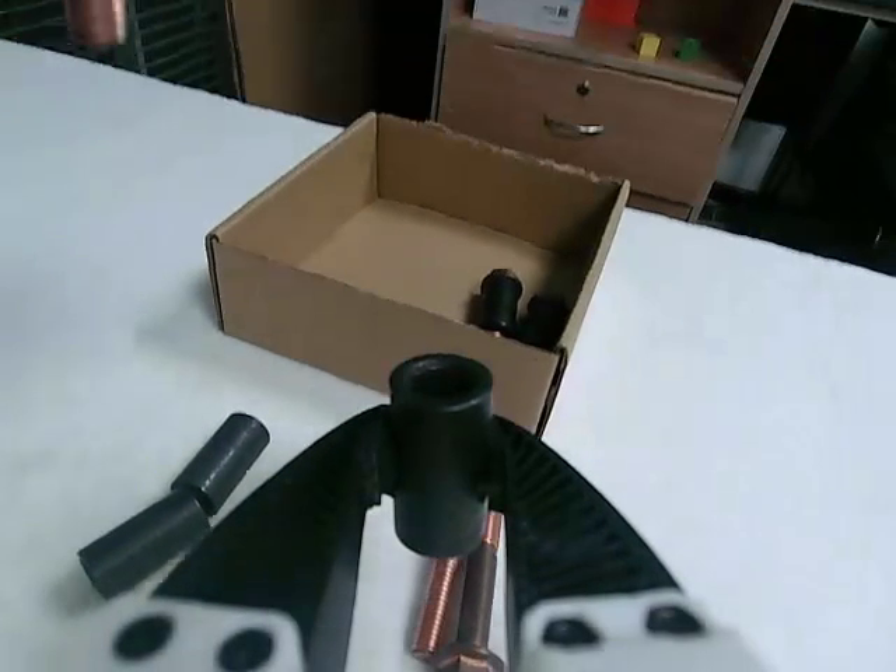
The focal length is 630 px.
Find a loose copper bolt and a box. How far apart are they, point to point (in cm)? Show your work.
Loose copper bolt: pixel (455, 604), depth ~ 20.1 cm
Box: pixel (422, 252), depth ~ 35.7 cm
Gap in the image plane ~ 13.4 cm
Depth gap = 35.7 - 20.1 = 15.6 cm
Total distance = sqrt(gap in the image plane**2 + depth gap**2) = sqrt(13.4**2 + 15.6**2) = 20.6 cm
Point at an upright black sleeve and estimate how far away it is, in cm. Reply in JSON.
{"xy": [441, 422], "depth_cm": 11.6}
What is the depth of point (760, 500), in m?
0.258
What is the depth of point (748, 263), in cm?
39.9
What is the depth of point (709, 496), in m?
0.256
